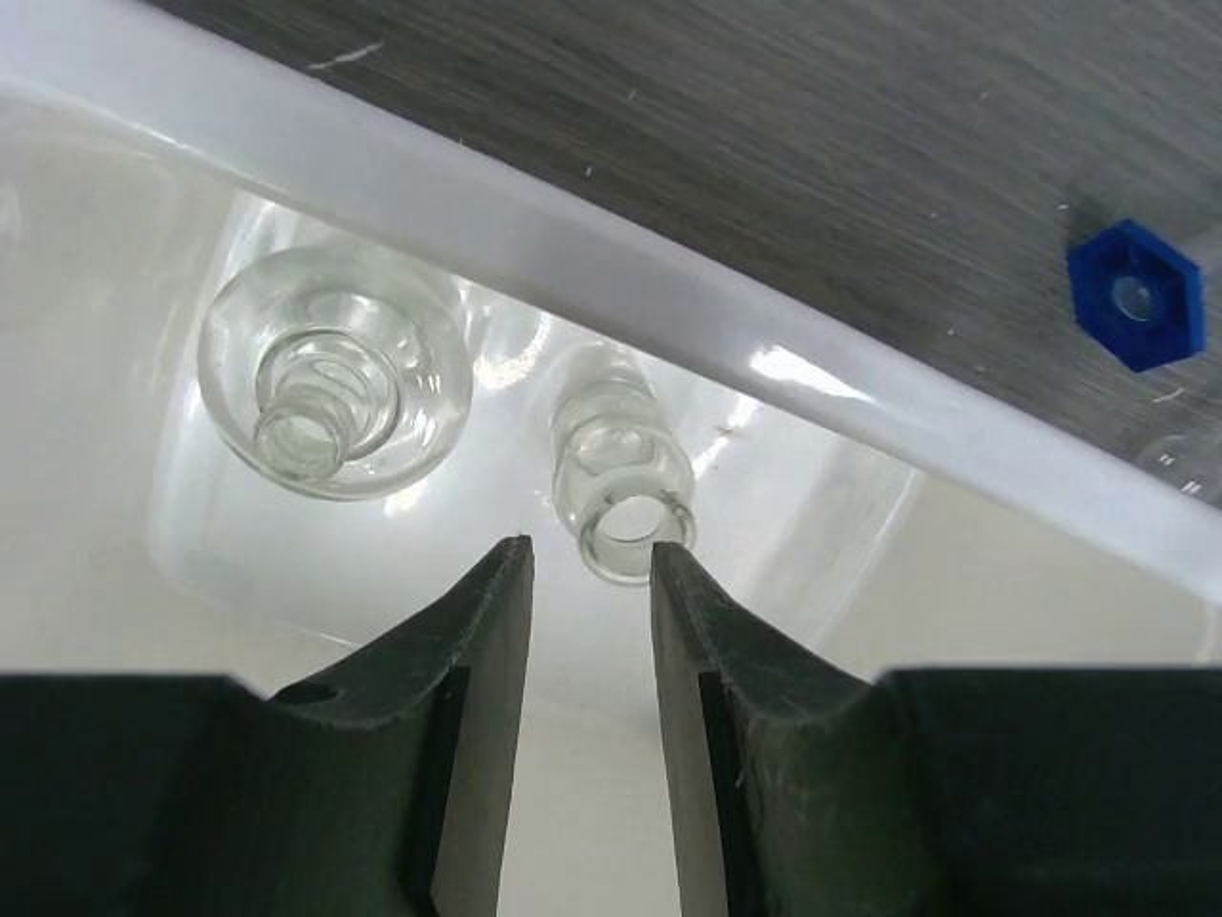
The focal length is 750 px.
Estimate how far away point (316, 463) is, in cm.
19.1
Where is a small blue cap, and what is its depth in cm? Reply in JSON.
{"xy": [1138, 295], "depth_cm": 26.0}
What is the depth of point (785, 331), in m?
0.094
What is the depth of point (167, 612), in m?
0.299
